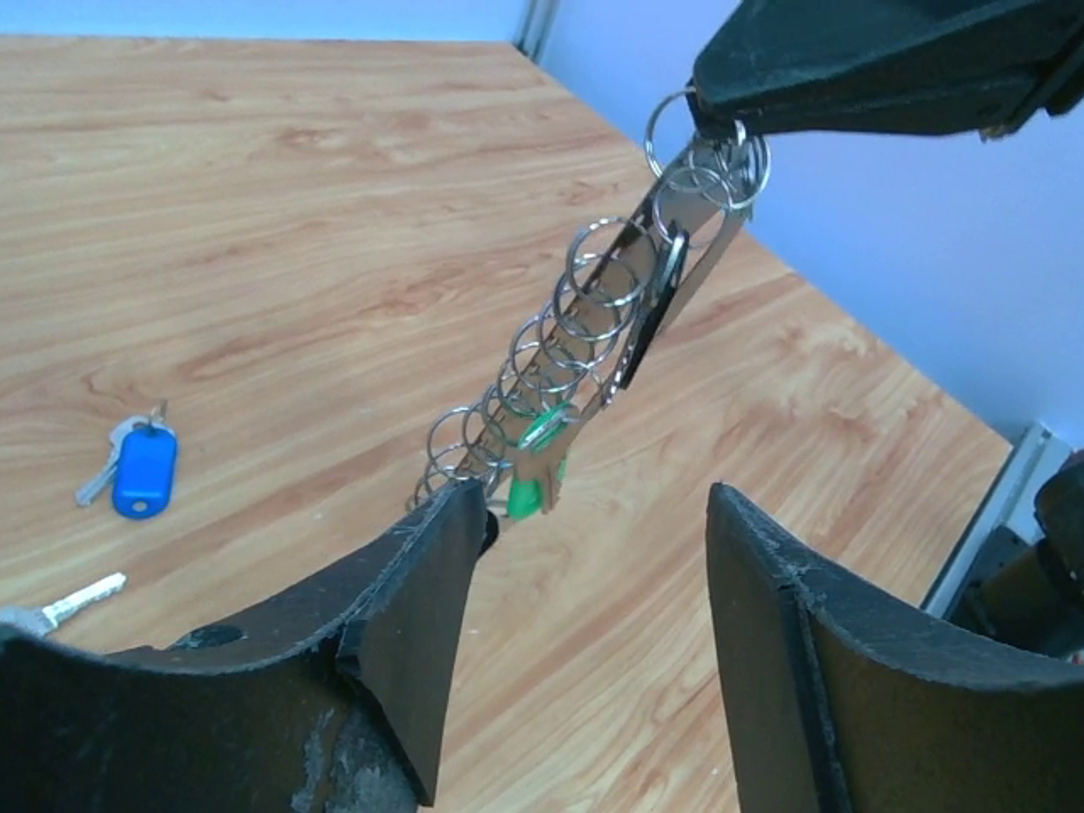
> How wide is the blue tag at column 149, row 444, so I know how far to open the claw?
2.2 centimetres
